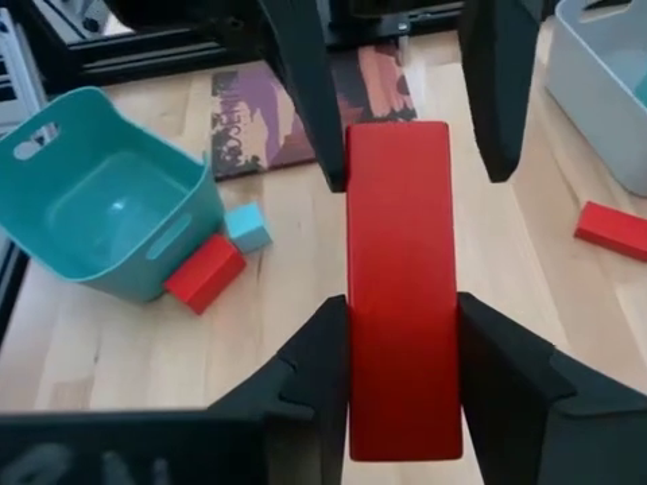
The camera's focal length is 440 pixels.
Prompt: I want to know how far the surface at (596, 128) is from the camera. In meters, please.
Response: About 0.377m.

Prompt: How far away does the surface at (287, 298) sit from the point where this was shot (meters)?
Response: About 0.373m.

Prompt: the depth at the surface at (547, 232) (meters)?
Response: About 0.361m.

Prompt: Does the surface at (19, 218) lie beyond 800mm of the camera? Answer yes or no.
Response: No.

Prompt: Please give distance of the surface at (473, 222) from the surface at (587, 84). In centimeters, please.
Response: About 16.1cm.

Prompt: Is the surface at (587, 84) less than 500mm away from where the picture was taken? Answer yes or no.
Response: Yes.

